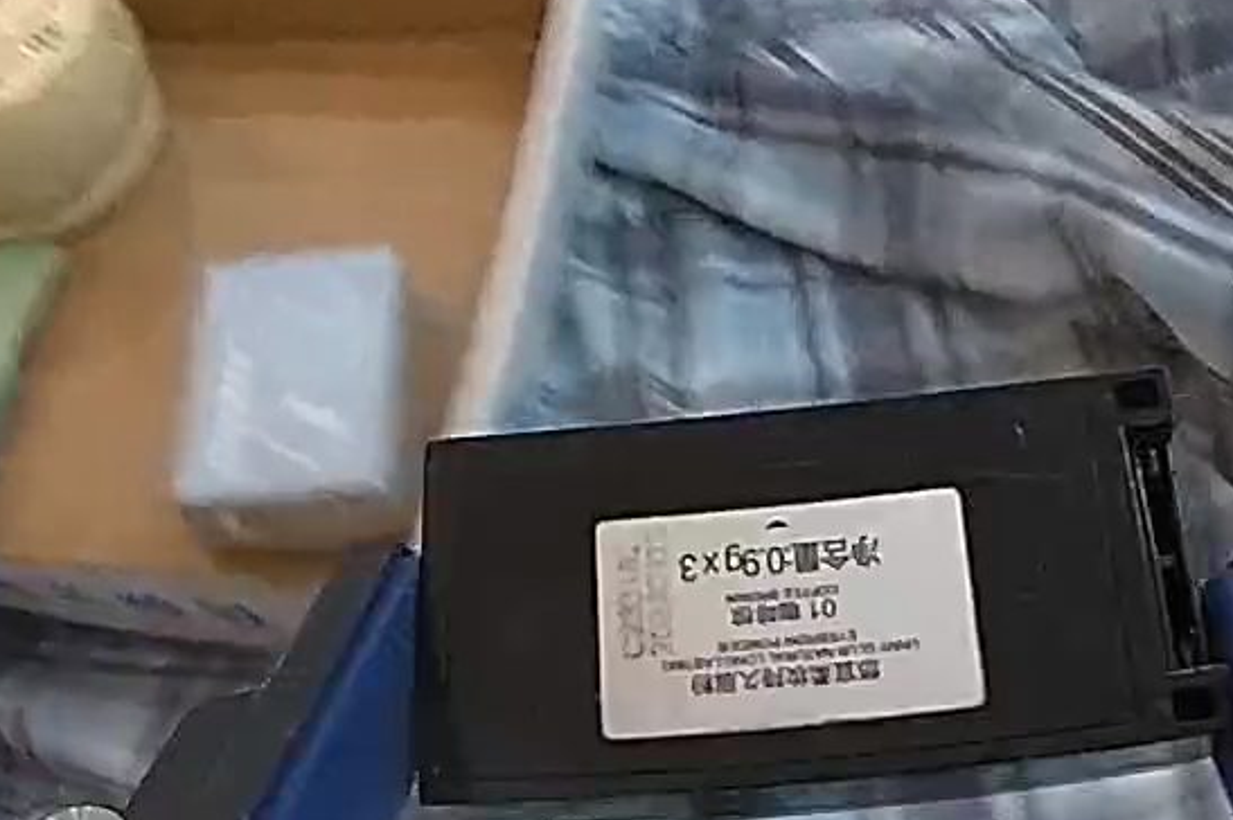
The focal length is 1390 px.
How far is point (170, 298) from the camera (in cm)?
31.0
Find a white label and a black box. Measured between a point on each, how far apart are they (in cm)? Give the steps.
White label: at (767, 611), depth ≈ 11.1 cm
Black box: at (918, 591), depth ≈ 11.1 cm
Gap across the image ≈ 1.3 cm
Depth gap = 11.1 - 11.1 = 0.0 cm
Distance = √(gap across the image² + depth gap²) = √(1.3² + 0.0²) = 1.3 cm
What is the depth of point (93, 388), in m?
0.293
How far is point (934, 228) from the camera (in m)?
0.299
